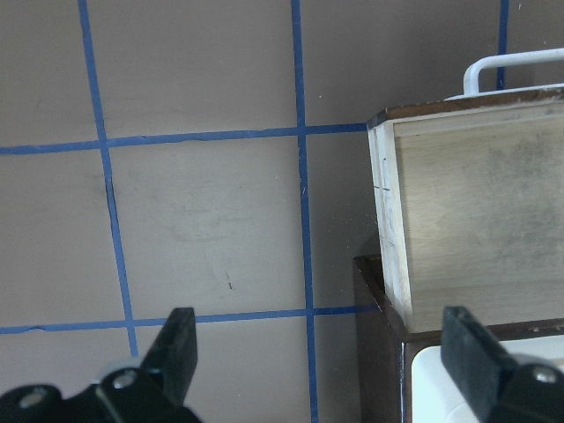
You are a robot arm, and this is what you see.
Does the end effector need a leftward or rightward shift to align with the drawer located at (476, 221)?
Right.

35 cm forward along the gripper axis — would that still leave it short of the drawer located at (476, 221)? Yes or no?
No.

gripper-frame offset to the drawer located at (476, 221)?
Right 16.5 cm, down 2.2 cm and forward 24.6 cm.

